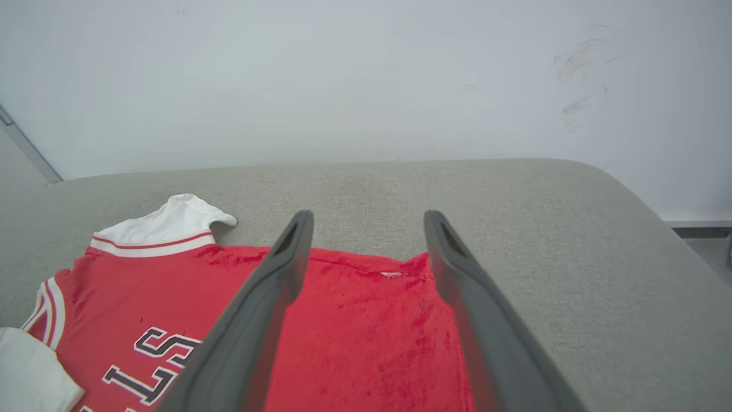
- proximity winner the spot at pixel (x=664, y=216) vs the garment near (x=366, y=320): the garment near (x=366, y=320)
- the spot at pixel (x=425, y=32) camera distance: 19.6 in
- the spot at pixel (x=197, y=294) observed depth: 11.0 in
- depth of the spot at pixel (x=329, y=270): 11.2 in
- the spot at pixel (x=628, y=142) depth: 22.4 in
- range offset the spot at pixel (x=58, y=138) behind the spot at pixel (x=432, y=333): 20.7 in
